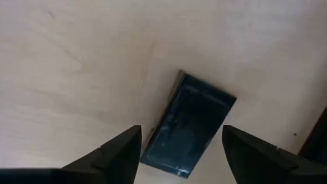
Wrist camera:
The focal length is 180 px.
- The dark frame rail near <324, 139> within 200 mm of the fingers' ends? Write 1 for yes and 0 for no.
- 1
